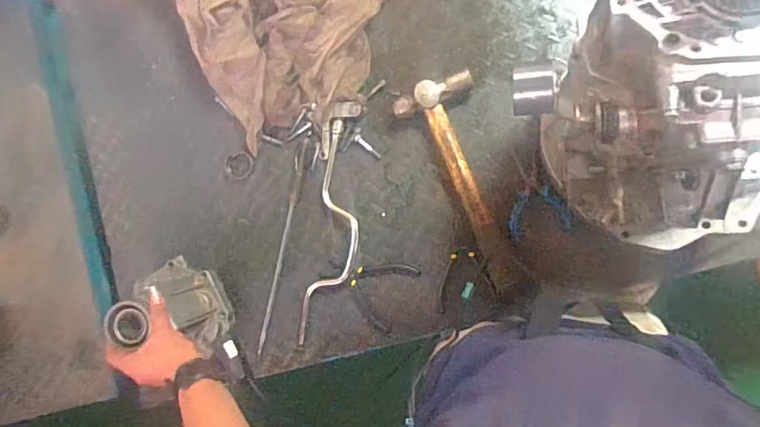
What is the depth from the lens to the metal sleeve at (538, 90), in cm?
45.9
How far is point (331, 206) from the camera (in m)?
0.830
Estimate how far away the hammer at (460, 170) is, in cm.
80.5
